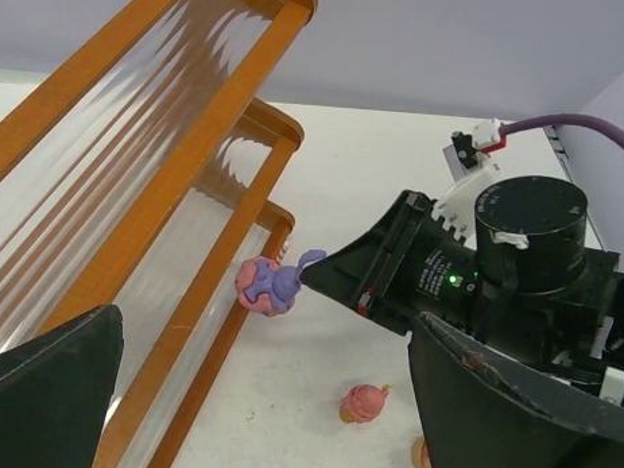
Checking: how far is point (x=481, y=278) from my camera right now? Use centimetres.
The camera is 31.1 cm from point (x=481, y=278).
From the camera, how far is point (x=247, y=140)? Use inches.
Roughly 22.8 in from the viewpoint.
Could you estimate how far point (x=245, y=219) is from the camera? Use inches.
Looks like 18.6 in.
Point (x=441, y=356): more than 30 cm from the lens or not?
No
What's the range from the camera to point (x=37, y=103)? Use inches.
It's 11.8 in away.
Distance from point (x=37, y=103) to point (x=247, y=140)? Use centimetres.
I get 29.4 cm.
